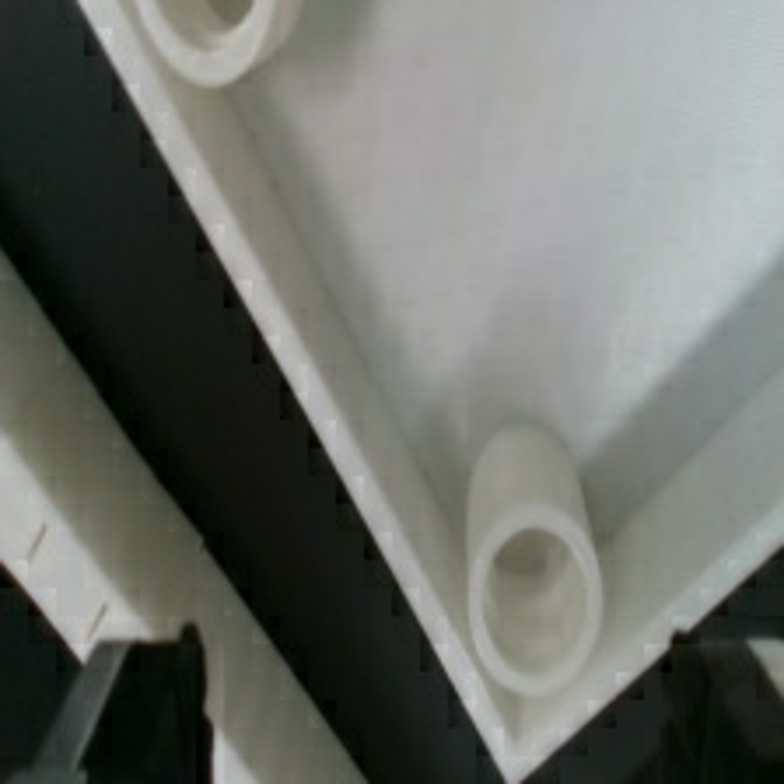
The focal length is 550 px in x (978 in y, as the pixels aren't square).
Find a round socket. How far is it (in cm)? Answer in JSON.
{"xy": [533, 561], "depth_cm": 16.4}
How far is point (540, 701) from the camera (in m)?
0.156
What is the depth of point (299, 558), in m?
0.172
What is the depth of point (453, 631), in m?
0.143
